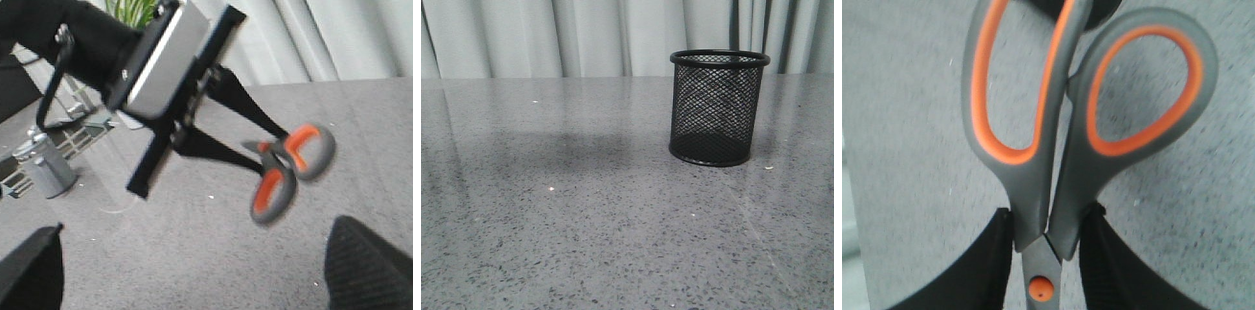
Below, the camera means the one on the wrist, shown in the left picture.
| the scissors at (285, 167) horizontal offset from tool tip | right by 7 cm |
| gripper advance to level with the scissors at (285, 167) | 21 cm |
